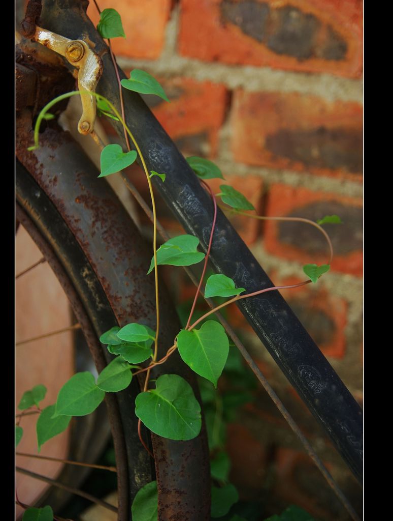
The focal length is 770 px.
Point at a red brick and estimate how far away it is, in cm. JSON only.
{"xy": [298, 133], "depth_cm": 75.5}
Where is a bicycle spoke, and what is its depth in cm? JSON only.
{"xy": [68, 489], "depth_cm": 59.2}
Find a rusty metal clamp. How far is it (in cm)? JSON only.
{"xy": [84, 68], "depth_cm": 49.6}
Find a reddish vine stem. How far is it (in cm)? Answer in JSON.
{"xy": [207, 253], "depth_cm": 50.3}
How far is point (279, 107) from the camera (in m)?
0.758
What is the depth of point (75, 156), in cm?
54.9
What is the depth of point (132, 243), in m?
0.543
